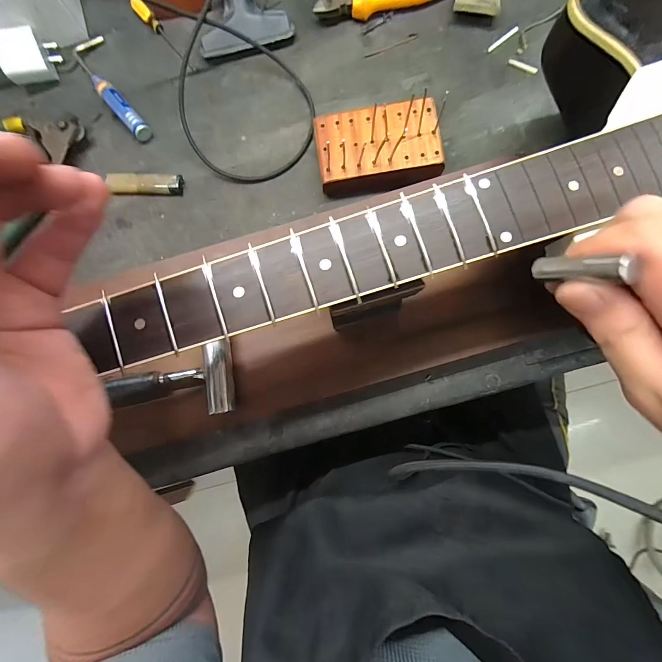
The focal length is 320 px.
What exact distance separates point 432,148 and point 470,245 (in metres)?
0.17

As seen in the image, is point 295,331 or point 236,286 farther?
point 295,331

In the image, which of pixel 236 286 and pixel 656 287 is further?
pixel 236 286

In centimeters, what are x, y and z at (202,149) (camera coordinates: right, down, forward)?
(-13.9, -19.5, 34.7)

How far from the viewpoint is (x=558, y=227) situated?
0.20 metres

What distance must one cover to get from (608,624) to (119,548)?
0.30m

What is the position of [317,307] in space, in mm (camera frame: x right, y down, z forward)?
(-8, -14, 194)

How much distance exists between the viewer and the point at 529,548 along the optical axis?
246mm

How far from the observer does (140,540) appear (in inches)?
8.49

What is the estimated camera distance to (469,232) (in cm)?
19.9

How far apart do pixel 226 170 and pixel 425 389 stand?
0.31 meters

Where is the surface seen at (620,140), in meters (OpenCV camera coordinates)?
(0.185, -0.122, 0.207)

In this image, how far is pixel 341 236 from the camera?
198mm

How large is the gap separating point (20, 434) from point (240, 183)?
0.31 meters

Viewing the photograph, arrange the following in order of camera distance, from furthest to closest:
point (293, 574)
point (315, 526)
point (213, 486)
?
point (213, 486) → point (315, 526) → point (293, 574)

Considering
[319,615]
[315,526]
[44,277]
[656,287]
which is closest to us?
[656,287]

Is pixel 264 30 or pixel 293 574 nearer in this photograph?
pixel 293 574

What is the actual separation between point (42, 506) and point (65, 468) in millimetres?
15

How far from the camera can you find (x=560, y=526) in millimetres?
244

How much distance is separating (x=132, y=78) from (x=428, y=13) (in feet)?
1.12

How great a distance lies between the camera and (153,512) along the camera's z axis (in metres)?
0.23

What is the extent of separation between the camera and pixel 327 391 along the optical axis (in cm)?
30.7

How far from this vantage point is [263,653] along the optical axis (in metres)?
0.20
